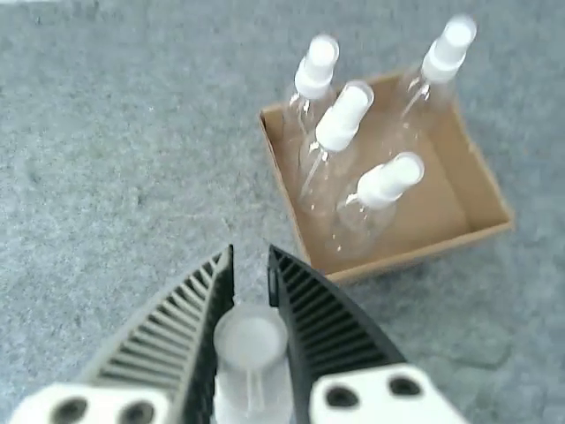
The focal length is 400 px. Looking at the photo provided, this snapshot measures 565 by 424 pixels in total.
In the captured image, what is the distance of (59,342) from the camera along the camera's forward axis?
0.322m

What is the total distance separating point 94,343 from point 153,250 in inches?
3.38

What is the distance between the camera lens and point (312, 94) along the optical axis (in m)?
0.264

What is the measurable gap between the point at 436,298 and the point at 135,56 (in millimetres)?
380

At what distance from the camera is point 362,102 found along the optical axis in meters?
0.228

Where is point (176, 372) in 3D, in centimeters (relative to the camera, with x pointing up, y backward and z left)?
(-3.3, -8.4, 2.2)

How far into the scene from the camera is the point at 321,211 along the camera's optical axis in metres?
0.356

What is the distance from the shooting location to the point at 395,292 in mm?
331

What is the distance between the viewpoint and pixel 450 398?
0.301m

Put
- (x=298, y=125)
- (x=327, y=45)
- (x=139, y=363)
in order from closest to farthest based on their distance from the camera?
(x=139, y=363), (x=327, y=45), (x=298, y=125)

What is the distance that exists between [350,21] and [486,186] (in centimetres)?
23.9

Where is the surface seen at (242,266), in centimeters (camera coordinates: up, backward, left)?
(-4.4, -34.1, 3.4)

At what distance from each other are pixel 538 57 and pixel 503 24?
5.3 centimetres

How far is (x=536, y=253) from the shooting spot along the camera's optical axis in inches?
13.41

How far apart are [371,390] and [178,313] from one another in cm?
5.1

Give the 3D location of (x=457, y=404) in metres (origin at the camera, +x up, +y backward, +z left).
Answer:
(-0.142, -0.300, -0.132)

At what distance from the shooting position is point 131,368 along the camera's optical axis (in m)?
0.086

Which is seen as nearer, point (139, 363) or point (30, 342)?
point (139, 363)

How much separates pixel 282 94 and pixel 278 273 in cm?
31.5

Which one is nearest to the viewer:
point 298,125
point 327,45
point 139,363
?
point 139,363

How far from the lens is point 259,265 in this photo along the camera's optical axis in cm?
34.1

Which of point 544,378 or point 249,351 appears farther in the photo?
point 544,378

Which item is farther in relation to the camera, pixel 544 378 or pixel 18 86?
pixel 18 86
